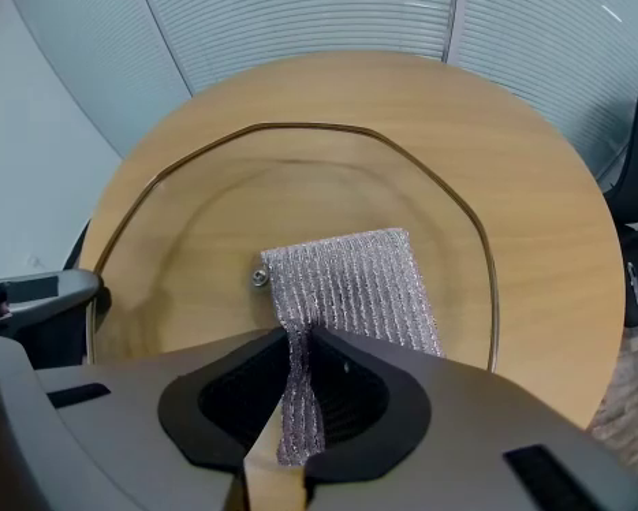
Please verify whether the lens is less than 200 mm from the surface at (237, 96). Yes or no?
No.
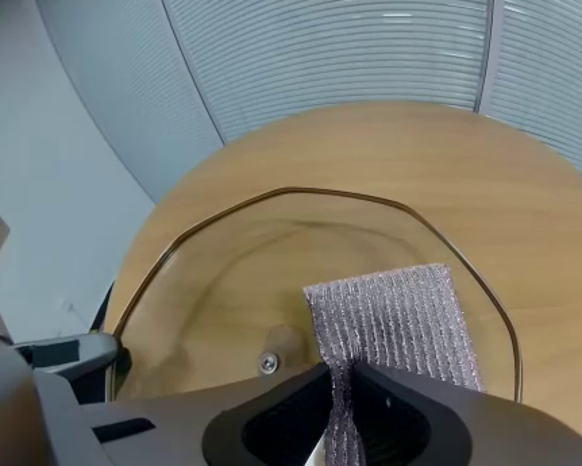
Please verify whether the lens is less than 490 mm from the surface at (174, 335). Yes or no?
Yes.
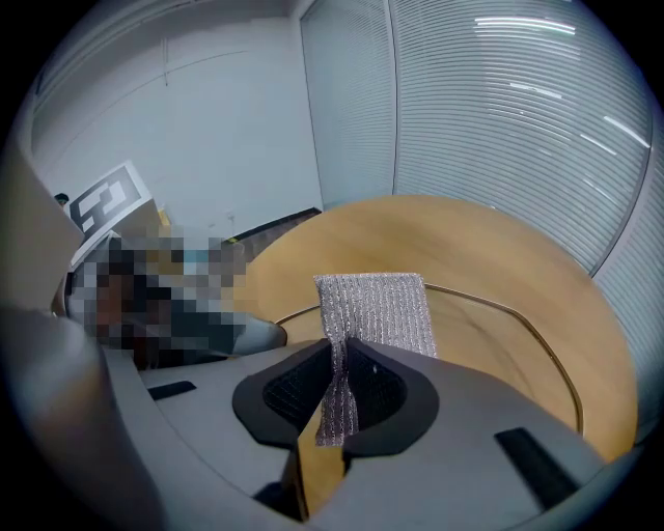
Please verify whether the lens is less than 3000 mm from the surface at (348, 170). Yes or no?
Yes.
